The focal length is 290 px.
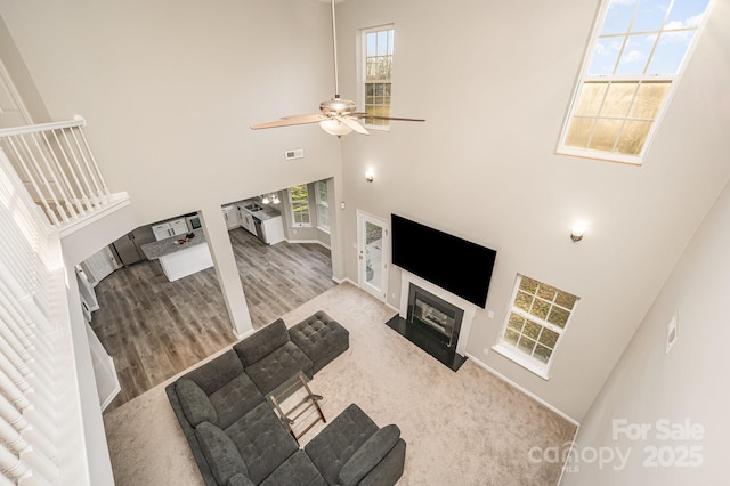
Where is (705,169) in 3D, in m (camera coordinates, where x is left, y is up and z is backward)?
(-3.18, 0.69, -2.70)

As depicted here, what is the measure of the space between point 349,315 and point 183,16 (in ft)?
19.2

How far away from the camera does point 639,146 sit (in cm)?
304

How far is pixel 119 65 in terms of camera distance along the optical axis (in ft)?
11.9

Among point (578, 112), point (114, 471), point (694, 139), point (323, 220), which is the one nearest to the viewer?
point (694, 139)

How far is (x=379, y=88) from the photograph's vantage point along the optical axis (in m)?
5.24

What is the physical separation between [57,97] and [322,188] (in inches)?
247

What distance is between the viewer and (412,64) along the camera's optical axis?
4.46 m

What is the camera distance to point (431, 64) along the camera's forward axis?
13.9 ft

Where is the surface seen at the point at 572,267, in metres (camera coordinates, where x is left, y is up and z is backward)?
(-2.69, -0.32, -3.76)

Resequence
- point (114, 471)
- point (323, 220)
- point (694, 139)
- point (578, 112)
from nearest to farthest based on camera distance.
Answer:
point (694, 139) < point (578, 112) < point (114, 471) < point (323, 220)

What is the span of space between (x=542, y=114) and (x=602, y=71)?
0.63 meters

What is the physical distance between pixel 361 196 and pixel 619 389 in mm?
4973

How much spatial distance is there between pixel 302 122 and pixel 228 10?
324cm

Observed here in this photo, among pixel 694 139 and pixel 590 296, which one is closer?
pixel 694 139

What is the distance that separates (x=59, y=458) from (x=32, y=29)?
4406mm

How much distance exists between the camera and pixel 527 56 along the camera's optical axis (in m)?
3.40

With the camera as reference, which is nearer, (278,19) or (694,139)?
(694,139)

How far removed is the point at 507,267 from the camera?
440 centimetres

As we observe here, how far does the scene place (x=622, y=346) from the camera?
3654 millimetres

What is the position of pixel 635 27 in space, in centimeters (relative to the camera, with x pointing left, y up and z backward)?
(-264, 210, -282)

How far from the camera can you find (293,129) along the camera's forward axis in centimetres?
550

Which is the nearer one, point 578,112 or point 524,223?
point 578,112
